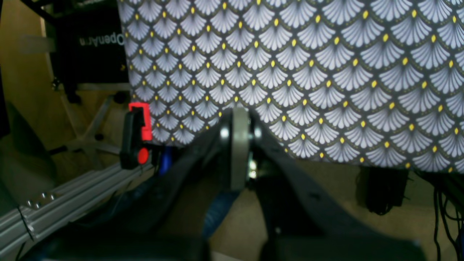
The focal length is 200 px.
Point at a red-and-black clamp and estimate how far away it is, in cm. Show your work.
Pixel: (134, 153)
Edges: (132, 168), (142, 102)
Span in pixels = sqrt((142 - 132)^2 + (168 - 102)^2) = 67 px
Physical span ≈ 9.2 cm
Depth = focal length * physical span / span in pixels = 200 * 9.2 / 67 = 27.5 cm
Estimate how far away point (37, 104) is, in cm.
136.5
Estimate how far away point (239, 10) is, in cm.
20.7
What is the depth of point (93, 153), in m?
1.286
